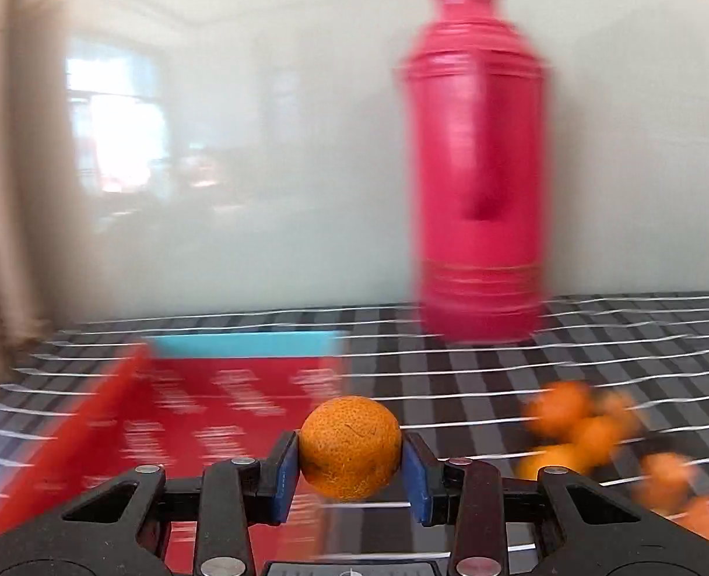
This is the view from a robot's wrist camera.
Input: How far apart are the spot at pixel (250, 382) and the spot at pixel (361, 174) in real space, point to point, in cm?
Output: 28.6cm
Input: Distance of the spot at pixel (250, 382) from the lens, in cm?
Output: 33.3cm
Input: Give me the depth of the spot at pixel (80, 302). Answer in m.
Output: 0.570m
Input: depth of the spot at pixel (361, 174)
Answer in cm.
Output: 50.7cm
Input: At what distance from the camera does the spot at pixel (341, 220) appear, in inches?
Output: 20.6in
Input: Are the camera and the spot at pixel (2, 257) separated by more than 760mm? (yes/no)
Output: no
